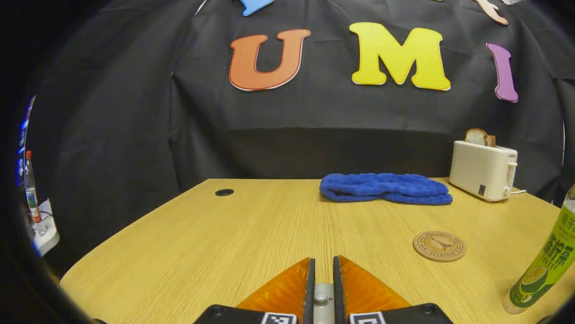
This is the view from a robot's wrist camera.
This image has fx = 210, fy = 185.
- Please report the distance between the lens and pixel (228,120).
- 66.2 centimetres
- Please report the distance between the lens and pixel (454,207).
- 32.7 centimetres
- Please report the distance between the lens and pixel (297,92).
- 59.5 centimetres
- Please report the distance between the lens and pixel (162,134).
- 68.5 centimetres
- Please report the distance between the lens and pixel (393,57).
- 49.7 centimetres
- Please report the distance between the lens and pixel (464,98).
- 43.7 centimetres
